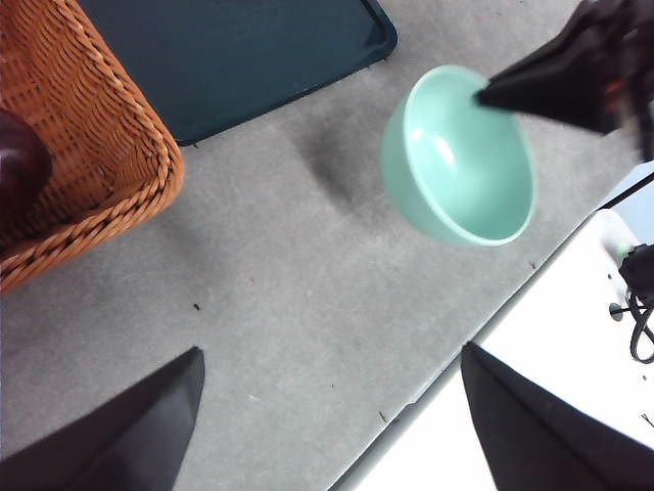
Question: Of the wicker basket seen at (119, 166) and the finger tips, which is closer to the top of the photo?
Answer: the wicker basket seen at (119, 166)

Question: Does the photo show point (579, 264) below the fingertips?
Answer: no

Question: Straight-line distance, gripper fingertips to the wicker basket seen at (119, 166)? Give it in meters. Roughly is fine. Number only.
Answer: 0.24

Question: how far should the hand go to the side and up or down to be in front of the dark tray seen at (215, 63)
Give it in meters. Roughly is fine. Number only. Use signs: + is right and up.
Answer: (-0.10, +0.08)

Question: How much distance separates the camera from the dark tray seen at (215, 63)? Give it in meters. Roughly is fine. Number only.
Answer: 0.37

